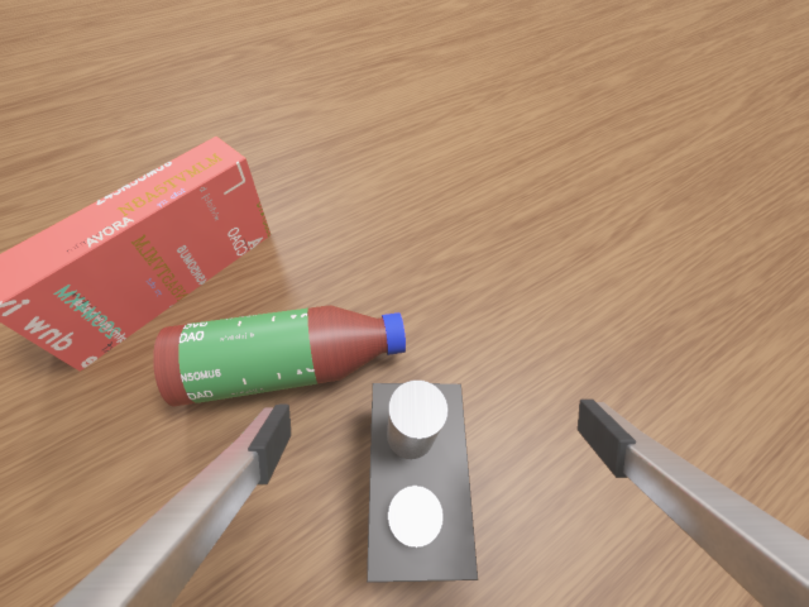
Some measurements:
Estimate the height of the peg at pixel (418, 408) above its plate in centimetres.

5

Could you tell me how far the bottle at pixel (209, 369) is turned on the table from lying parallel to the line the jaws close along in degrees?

10

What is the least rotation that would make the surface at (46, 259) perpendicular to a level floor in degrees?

90

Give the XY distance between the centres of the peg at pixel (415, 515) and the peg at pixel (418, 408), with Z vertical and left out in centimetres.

4

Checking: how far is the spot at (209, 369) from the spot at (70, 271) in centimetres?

10

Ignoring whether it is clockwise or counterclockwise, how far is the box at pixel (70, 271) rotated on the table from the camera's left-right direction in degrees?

49

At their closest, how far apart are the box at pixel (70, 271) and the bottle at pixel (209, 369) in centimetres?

4

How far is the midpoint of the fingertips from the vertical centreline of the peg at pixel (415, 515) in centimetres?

3

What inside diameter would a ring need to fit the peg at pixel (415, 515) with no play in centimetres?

3

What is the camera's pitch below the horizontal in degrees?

59

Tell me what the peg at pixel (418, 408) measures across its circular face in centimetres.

3

